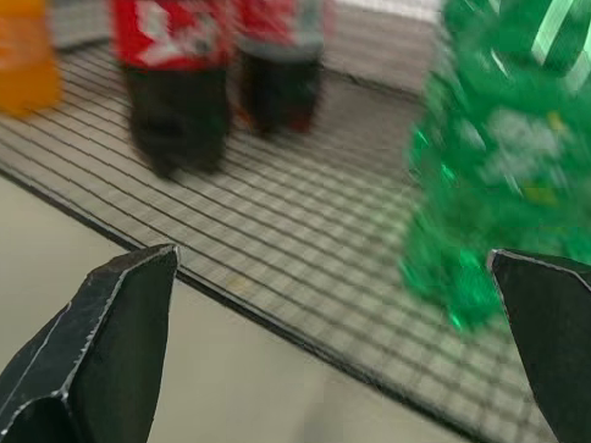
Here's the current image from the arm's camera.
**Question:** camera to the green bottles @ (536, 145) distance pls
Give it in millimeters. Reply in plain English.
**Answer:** Roughly 152 millimetres.

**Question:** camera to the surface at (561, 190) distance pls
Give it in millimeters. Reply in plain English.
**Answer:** About 160 millimetres from the camera.

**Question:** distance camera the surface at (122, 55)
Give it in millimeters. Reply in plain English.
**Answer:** Close to 241 millimetres.

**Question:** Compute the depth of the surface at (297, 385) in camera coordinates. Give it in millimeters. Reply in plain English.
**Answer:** 182 millimetres.

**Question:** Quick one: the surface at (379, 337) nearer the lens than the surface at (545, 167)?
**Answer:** No.

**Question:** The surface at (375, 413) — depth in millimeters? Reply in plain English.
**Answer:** Estimated at 175 millimetres.

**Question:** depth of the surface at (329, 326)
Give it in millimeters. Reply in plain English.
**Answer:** About 206 millimetres from the camera.

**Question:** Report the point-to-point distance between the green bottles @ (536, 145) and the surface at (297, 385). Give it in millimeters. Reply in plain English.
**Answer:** It comes to 118 millimetres.

